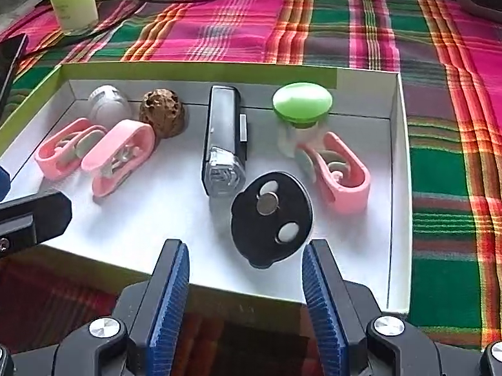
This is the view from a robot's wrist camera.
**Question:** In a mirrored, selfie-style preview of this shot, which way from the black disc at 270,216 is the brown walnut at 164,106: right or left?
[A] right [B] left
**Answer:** A

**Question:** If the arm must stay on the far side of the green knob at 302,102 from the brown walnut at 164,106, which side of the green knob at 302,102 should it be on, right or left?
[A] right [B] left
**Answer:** A

